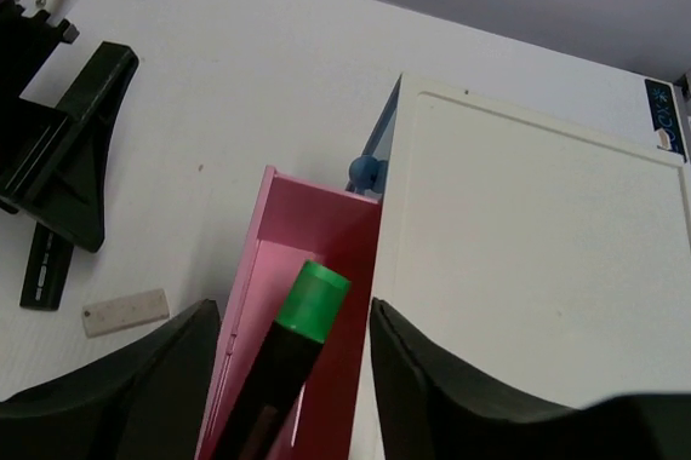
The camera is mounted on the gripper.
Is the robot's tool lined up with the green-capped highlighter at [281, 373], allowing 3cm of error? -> No.
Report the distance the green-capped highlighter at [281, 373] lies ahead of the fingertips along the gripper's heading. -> About 0.5in.
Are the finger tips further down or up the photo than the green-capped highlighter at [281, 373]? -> Up.
